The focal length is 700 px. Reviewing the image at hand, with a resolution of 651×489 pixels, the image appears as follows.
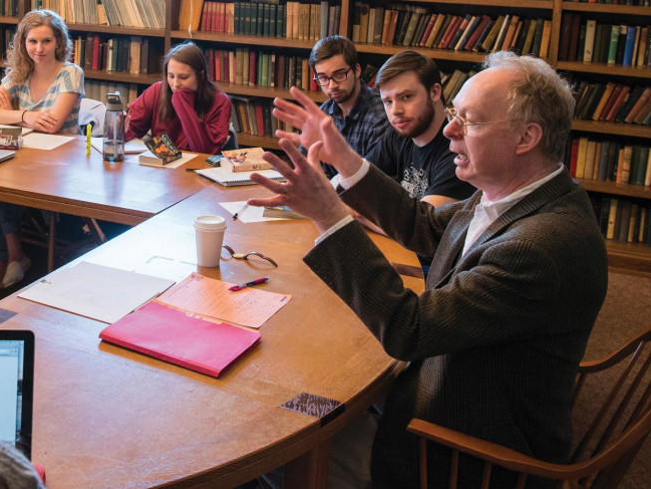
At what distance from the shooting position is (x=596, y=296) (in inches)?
50.6

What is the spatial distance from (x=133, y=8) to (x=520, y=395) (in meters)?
3.98

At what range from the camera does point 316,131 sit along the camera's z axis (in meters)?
1.70

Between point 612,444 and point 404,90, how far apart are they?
150 cm

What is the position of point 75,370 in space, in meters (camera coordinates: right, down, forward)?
(-0.46, 0.23, 1.30)

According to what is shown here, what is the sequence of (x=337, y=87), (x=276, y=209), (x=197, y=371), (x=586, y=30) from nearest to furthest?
(x=197, y=371) < (x=276, y=209) < (x=337, y=87) < (x=586, y=30)

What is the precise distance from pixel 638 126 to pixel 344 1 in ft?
5.96

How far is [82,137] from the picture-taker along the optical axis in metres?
3.22

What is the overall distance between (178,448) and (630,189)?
11.4 ft

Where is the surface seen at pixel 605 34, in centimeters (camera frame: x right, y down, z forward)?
(157, -117, 388)

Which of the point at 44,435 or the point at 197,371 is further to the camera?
the point at 197,371

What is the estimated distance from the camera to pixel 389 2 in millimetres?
4141

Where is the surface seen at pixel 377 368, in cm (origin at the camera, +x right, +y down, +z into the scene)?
(10, 25, 139)

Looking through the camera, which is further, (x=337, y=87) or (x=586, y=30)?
(x=586, y=30)

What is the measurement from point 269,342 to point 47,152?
186 centimetres

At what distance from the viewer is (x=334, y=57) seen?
121 inches

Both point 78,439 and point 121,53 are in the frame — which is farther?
point 121,53

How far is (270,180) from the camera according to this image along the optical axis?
1238mm

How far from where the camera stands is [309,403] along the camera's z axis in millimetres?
1248

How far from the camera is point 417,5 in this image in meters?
4.13

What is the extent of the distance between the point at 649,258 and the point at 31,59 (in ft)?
11.2

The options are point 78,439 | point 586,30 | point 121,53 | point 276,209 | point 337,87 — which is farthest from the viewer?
point 121,53

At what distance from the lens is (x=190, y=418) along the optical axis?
46.6 inches
